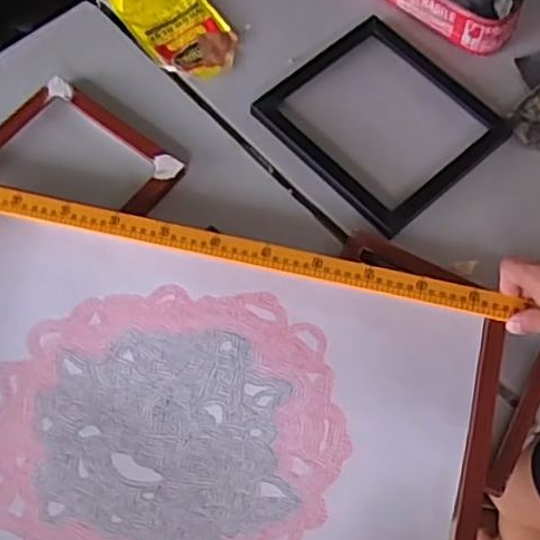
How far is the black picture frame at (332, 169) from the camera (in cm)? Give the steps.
Edges: (313, 58), (454, 186)
Real span ≈ 20.5 cm
Span in pixels = √((454 - 313)² + (186 - 58)²) = 190 px
Focal length ≈ 690 px
Depth = focal length · real span / span in pixels = 690 · 20.5 / 190 = 74.4 cm
